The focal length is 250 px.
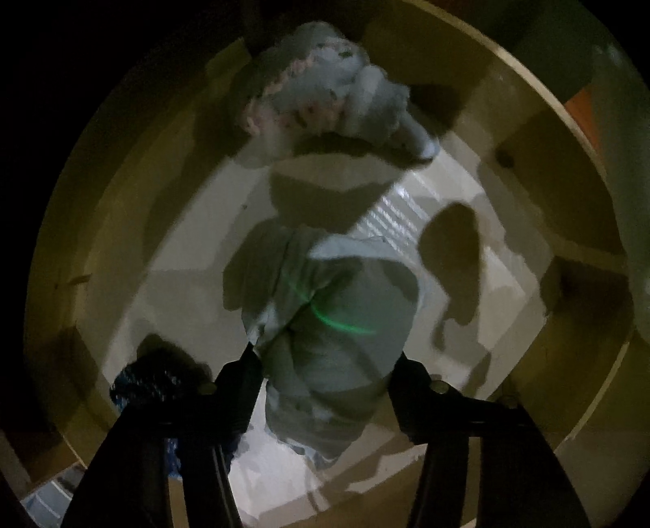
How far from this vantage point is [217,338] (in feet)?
0.412

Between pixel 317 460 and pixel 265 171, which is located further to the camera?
pixel 265 171

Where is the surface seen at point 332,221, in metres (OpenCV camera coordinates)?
(0.004, -0.026, 0.118)

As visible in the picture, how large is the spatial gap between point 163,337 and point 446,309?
16.2 centimetres

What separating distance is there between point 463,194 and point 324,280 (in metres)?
0.089

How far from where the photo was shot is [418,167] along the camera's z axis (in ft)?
0.370

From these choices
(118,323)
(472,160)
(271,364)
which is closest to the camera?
(271,364)

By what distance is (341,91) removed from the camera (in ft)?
0.293

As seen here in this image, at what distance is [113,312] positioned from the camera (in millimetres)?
133

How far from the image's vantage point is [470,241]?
111 mm

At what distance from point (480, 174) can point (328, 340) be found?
4.59 inches

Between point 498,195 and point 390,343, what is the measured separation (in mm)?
102

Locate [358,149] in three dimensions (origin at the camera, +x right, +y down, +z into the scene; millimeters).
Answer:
(17, -65, 115)

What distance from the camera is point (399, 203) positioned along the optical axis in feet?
0.375

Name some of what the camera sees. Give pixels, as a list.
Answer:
- dark blue garment (157,386)

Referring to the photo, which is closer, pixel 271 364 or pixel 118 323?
pixel 271 364

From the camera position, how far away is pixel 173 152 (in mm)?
124

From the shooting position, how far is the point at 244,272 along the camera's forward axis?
12.3cm
